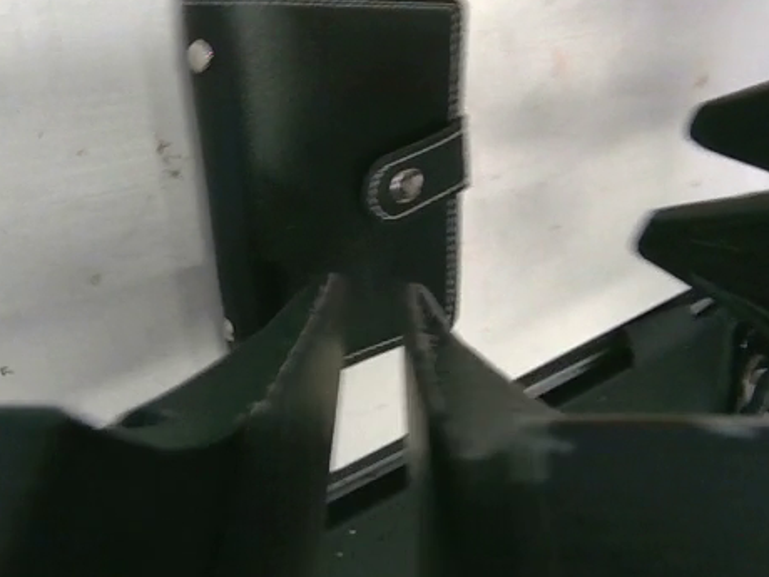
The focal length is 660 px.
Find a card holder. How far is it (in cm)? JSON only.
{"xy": [326, 77], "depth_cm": 16.7}
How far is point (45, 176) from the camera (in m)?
0.153
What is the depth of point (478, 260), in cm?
24.4
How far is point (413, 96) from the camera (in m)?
0.184
